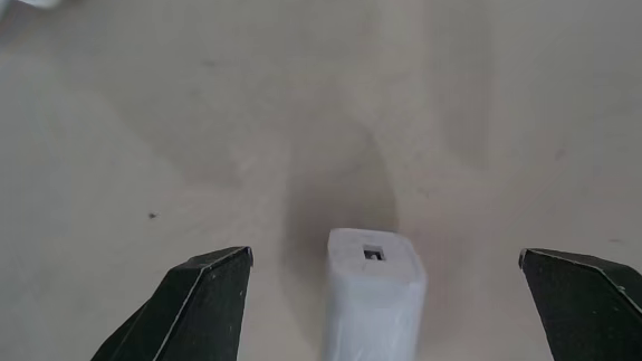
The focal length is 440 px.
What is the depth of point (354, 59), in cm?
11.9
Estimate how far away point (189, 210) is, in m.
0.13
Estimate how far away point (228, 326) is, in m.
0.09
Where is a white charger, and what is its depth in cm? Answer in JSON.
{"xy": [375, 272], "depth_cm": 10.7}
